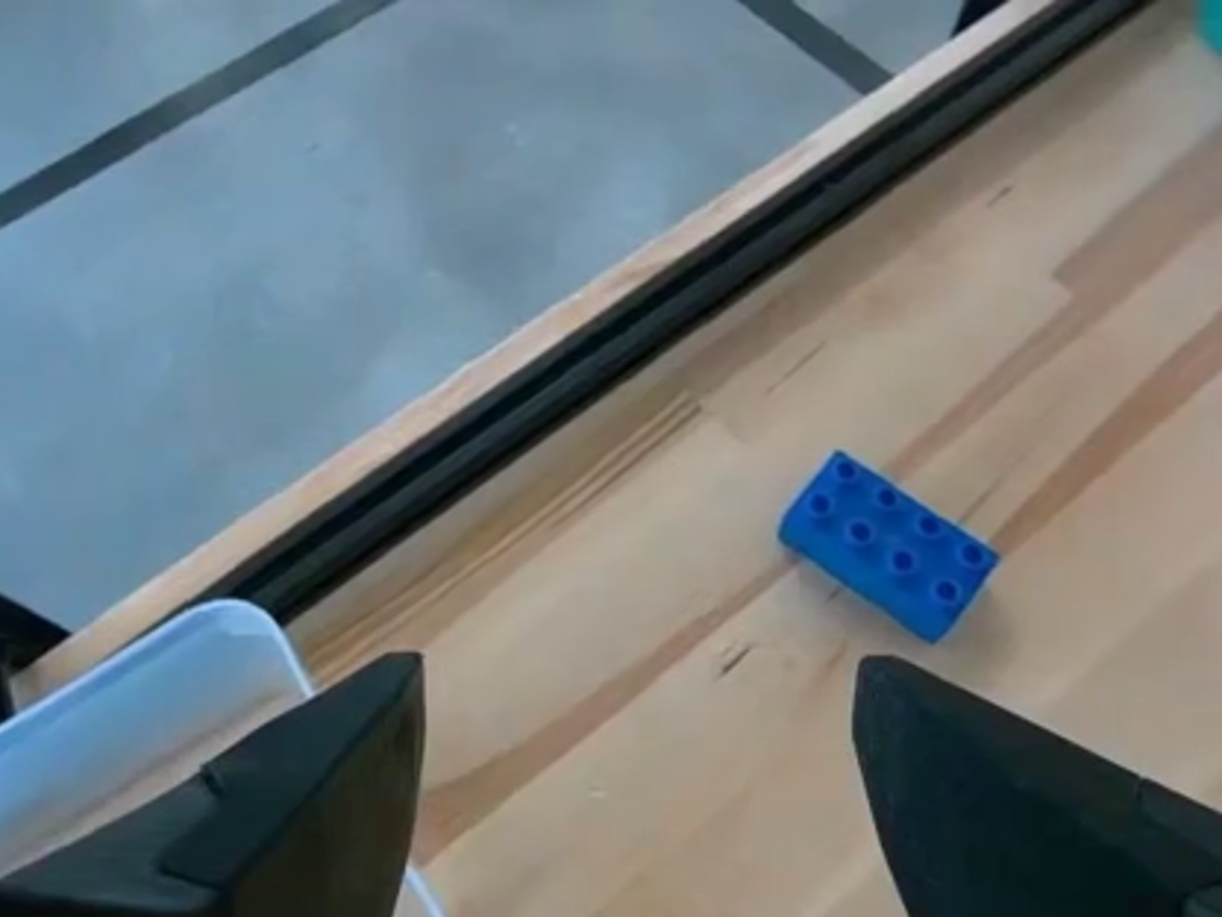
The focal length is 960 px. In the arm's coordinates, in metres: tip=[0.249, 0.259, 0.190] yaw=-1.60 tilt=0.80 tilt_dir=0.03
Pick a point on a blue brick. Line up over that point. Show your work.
Blue brick: pixel (888, 548)
Where the gripper would land: (644, 888)
Offset right in the image ≈ 0.083 m
Offset up in the image ≈ 0.102 m
Image right, in the arm's axes = (cos(yaw), sin(yaw)) = (cos(-1.60), sin(-1.60)) = (-0.029, -1.000)
Image up, in the arm's axes = (-sin(yaw), cos(yaw)) = (1.000, -0.029)
Move = offset right · image right + offset up · image up = 0.083 · (-0.029, -1.000) + 0.102 · (1.000, -0.029) = (0.100, -0.086) m
New position = tip + move = (0.249, 0.259) + (0.100, -0.086) = (0.349, 0.173) m
Length of the move = √(0.100² + (-0.086)²) = 0.132 m
Lined up before the move (within 0.02 m)? 0.132 ≥ 0.02, so no
